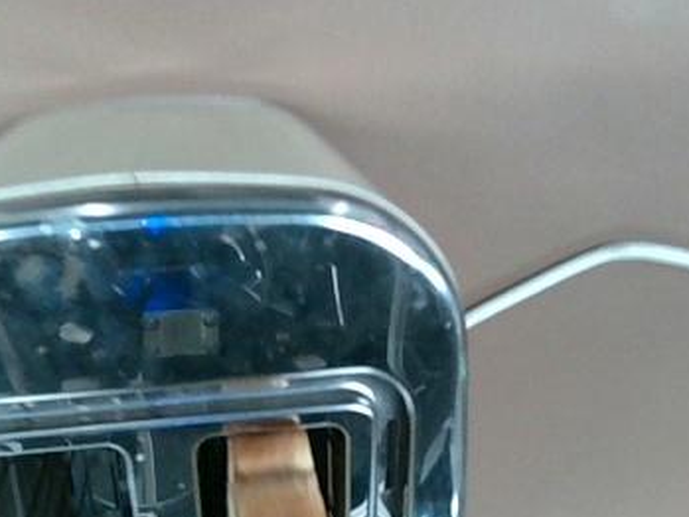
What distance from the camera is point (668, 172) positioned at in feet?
1.252

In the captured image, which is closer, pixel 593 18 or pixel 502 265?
pixel 593 18

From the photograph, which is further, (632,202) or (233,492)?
(632,202)

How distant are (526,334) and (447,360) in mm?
223

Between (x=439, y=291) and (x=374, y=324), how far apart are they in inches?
0.66

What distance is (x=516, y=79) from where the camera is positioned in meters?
0.352

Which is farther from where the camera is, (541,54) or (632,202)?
(632,202)

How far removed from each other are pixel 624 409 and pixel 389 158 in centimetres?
19.7

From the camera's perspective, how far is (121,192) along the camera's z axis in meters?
0.159

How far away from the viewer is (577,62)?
355 millimetres

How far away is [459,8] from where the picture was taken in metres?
0.337

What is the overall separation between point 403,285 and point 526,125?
210mm

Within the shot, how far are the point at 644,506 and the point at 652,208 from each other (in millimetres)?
182

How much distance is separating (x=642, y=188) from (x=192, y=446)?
0.285 m

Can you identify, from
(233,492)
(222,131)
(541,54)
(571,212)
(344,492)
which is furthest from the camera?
(571,212)

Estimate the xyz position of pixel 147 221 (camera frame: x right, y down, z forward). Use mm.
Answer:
(-41, -7, 157)

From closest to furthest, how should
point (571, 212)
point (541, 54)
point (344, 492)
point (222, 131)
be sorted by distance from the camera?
1. point (344, 492)
2. point (222, 131)
3. point (541, 54)
4. point (571, 212)

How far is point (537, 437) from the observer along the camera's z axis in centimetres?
41.5

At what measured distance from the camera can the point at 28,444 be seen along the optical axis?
0.163m

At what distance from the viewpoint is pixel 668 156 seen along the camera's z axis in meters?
0.379

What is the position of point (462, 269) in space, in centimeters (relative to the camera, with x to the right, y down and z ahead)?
(5.7, 0.6, 37.6)

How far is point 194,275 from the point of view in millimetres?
160

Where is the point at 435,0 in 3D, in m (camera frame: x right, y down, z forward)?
(0.037, -0.106, 0.334)
